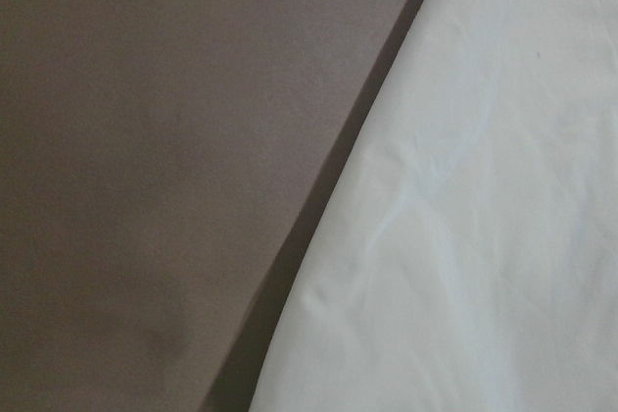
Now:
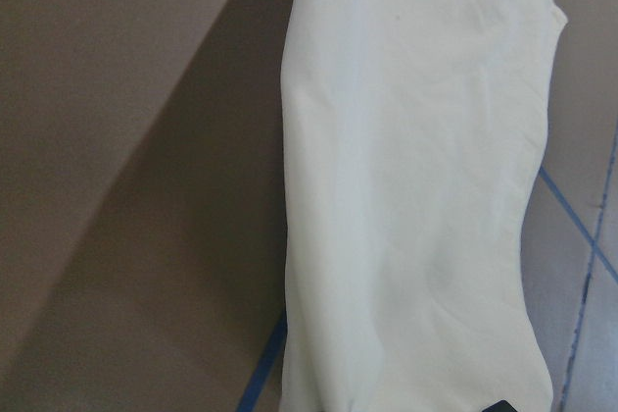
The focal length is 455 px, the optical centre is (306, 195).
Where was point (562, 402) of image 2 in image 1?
out of view
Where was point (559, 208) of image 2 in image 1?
out of view
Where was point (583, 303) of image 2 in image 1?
out of view
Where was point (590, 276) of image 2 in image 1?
out of view
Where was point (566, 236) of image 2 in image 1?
out of view
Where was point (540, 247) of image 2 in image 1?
out of view
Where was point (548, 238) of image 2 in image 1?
out of view
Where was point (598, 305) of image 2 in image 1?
out of view
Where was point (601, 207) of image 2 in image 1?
out of view
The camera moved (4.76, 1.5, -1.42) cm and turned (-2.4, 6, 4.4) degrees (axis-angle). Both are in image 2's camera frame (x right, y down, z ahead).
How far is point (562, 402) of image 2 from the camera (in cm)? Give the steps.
Match in image 1: out of view, so can't triangulate
Depth ≈ 48.5 cm
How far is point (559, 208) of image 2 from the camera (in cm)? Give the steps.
Match in image 1: out of view, so can't triangulate
Depth ≈ 49.8 cm
